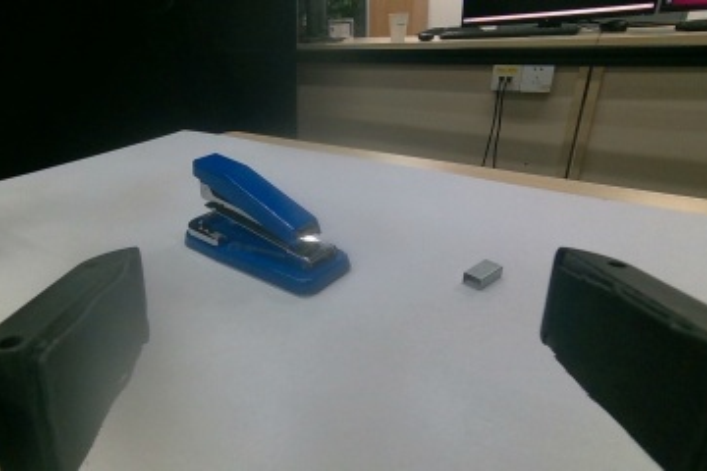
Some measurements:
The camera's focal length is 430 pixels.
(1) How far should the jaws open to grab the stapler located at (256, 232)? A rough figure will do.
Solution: 6 cm
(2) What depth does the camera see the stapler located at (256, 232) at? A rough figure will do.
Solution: It's about 29 cm away.
